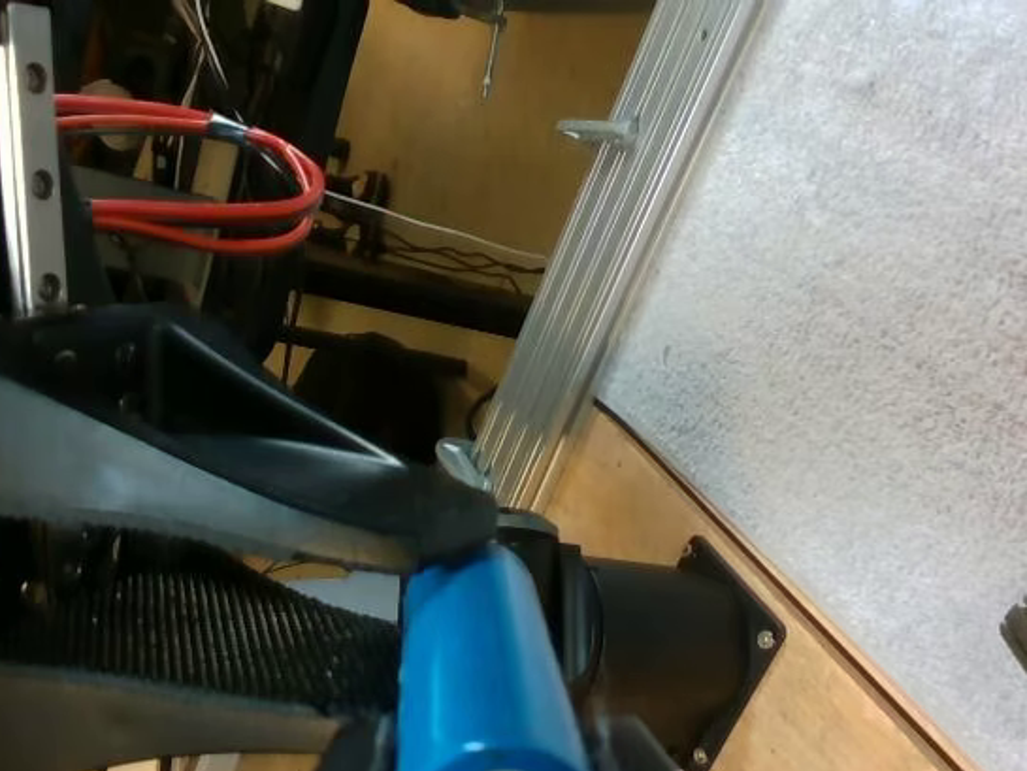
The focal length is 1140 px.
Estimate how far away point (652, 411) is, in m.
0.617
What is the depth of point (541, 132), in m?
2.069
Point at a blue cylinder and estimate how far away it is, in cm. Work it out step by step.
Pixel: (489, 753)
Edges: (396, 763), (571, 709)
Apparent span = sqrt((571 - 396)**2 + (763 - 709)**2) = 183 px
Real span ~ 1.5 cm
Depth = focal length * real span / apparent span = 1140 * 1.5 / 183 = 9.3 cm
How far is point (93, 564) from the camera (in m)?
0.195
